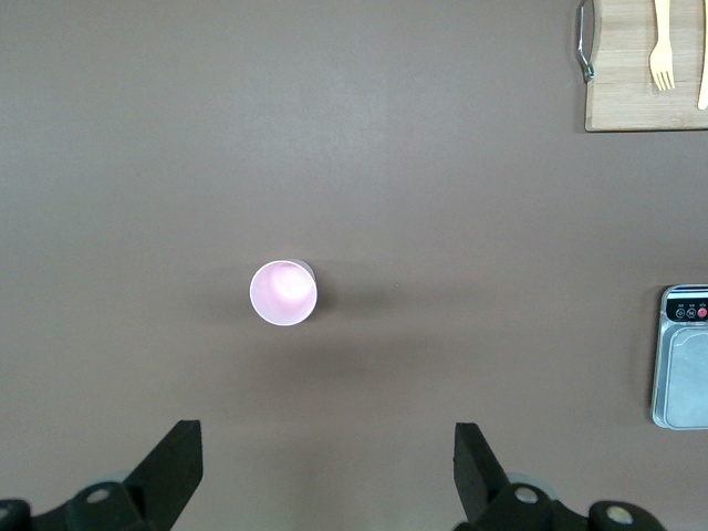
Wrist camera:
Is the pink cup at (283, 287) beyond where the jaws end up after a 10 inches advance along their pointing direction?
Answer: yes
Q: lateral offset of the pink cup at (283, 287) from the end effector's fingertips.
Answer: Seen from the wrist camera, the pink cup at (283, 287) is offset from the fingertips by 3.4 inches left.
